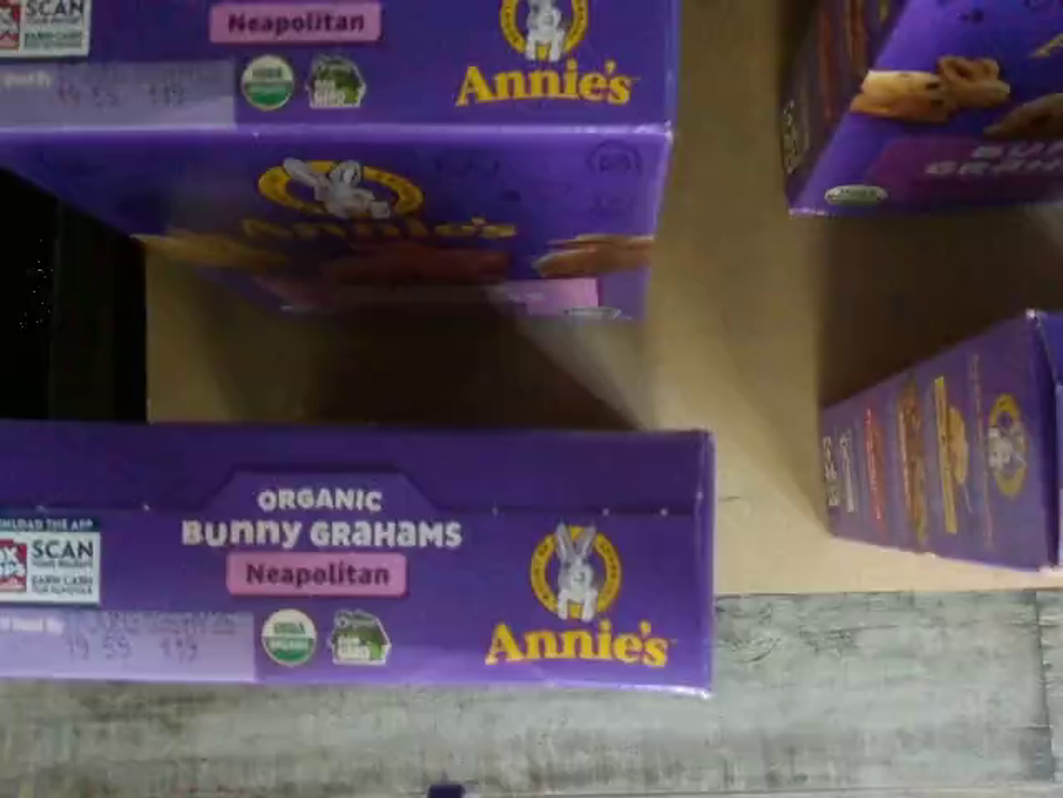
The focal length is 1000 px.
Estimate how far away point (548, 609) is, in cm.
17.2
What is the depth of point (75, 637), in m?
0.178
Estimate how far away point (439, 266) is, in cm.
27.7
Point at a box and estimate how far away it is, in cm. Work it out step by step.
Position in the image: (308, 556)
Edges: (353, 683), (357, 431)
Size in the image = sqrt((357 - 353)^2 + (683 - 431)^2) = 252 px
Actual size: about 4.4 cm
Depth = focal length * actual size / size in the image = 1000 * 4.4 / 252 = 17.5 cm
